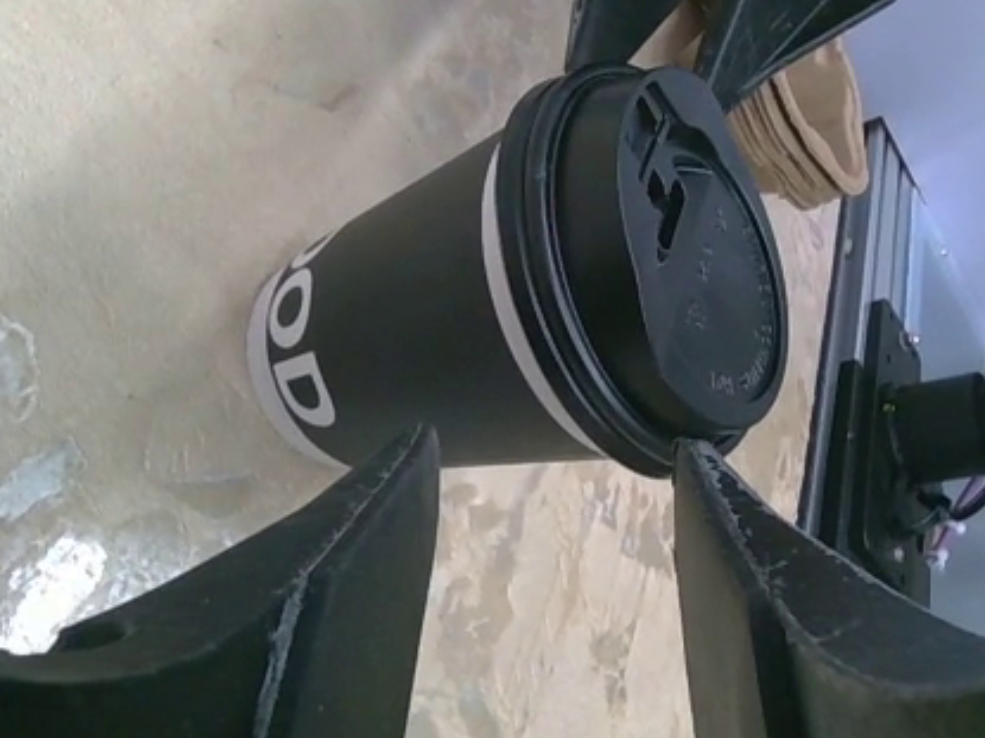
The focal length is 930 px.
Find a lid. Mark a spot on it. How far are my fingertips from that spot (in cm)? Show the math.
Where the fingertips would meet: pixel (552, 454), depth ~ 14.8 cm
Lid: pixel (665, 236), depth ~ 18.8 cm
Ahead = object depth - fingertip depth = 18.8 - 14.8 = 4.0 cm
Right of the fingertips ~ 2.1 cm
Down from the fingertips ~ -3.8 cm
Total distance = sqrt(ahead**2 + right**2 + down**2) = sqrt(4.0**2 + 2.1**2 + (-3.8)**2) = 5.9 cm
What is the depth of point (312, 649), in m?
0.078
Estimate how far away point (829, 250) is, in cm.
61.4
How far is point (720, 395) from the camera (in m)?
0.188
